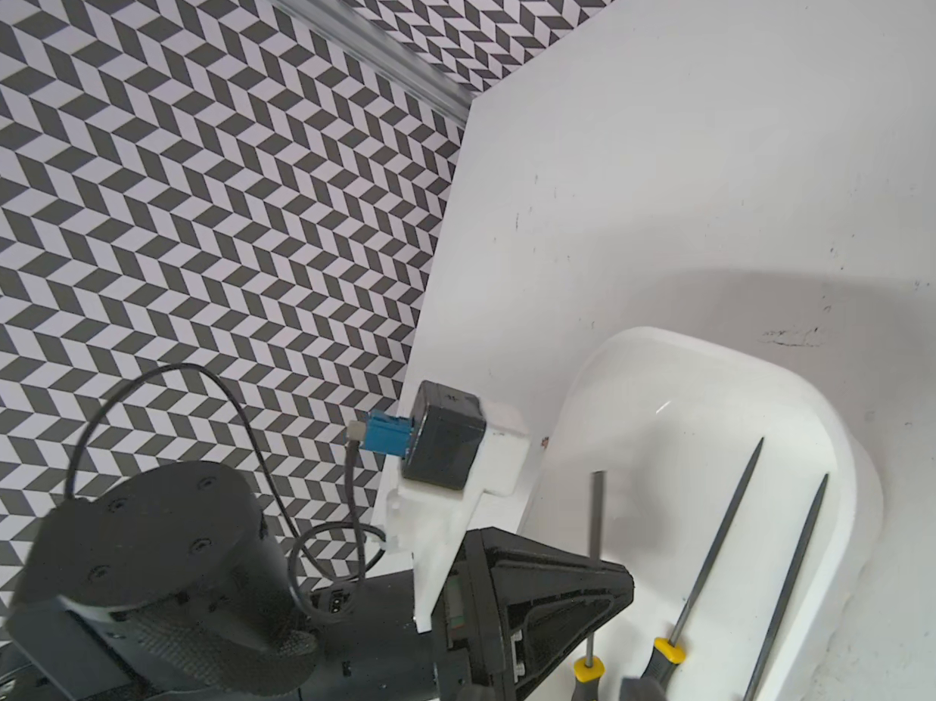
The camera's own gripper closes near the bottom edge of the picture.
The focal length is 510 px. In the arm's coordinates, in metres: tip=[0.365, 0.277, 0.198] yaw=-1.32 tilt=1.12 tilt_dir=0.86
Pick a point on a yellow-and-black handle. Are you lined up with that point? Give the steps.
Yellow-and-black handle: pixel (585, 671)
Where the gripper would land if lowered straight down: (800, 661)
Error right in the picture ≈ -0.141 m
Error up in the picture ≈ -0.015 m
Picture right, in the arm's axes = (cos(yaw), sin(yaw)) = (cos(-1.32), sin(-1.32)) = (0.248, -0.969)
Picture up, in the arm's axes = (-sin(yaw), cos(yaw)) = (0.969, 0.248)
Move = error right * picture right + error up * picture up = -0.141 * (0.248, -0.969) + (-0.015) * (0.969, 0.248) = (-0.050, 0.133) m
New position = tip + move = (0.365, 0.277) + (-0.050, 0.133) = (0.315, 0.410) m
Distance to move = sqrt((-0.050)^2 + 0.133^2) = 0.142 m
Lined up (within 0.02 m)? 0.142 >= 0.02, so no
